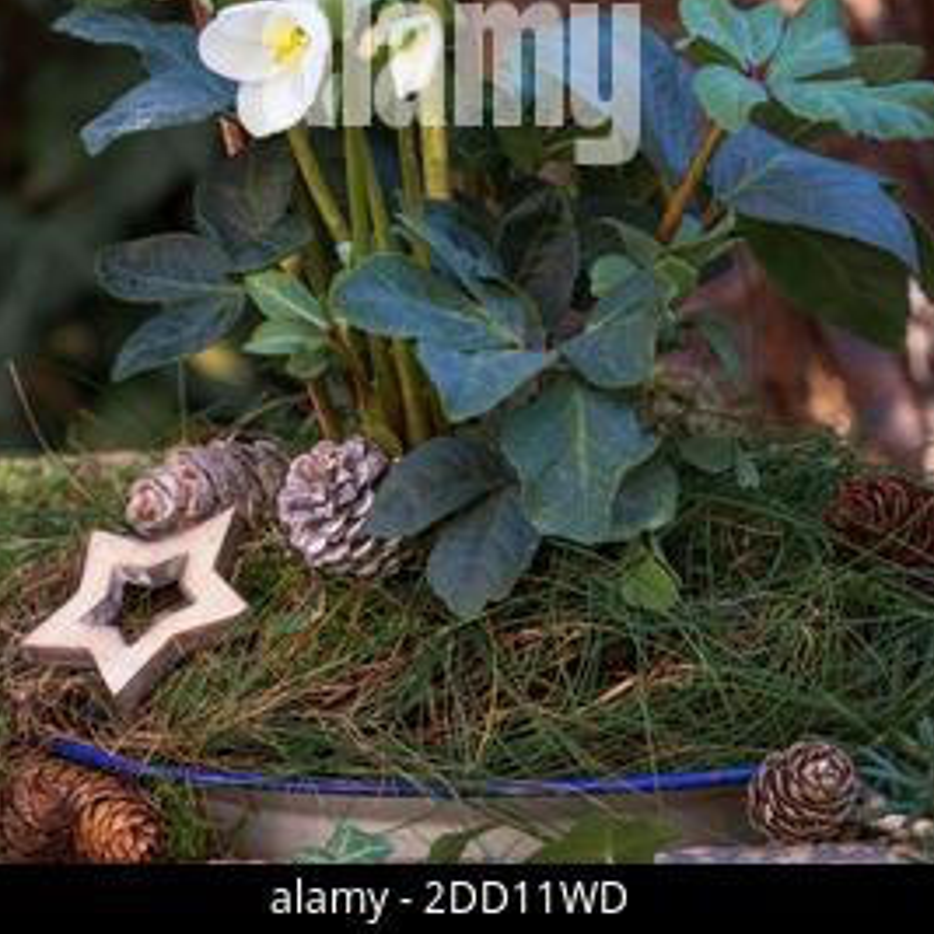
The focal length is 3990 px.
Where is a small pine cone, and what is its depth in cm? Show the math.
Position in the image: (208, 484)
Opposite edges: (127, 508), (285, 463)
Size in the image = sqrt((285 - 127)**2 + (508 - 463)**2) = 164 px
Physical size ~ 4.3 cm
Distance from the camera = focal length * physical size / size in the image = 3990 * 4.3 / 164 = 104.6 cm
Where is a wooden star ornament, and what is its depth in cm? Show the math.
Position in the image: (155, 575)
Opposite edges: (43, 662), (236, 533)
Size in the image = sqrt((236 - 43)**2 + (662 - 533)**2) = 232 px
Physical size ~ 5.8 cm
Distance from the camera = focal length * physical size / size in the image = 3990 * 5.8 / 232 = 99.8 cm
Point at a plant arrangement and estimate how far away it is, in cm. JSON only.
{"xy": [494, 211], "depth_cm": 106.5}
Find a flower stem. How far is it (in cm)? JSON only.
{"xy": [439, 8], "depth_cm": 100.5}
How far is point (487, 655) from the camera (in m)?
0.985
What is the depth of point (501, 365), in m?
0.972
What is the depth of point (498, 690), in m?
0.979
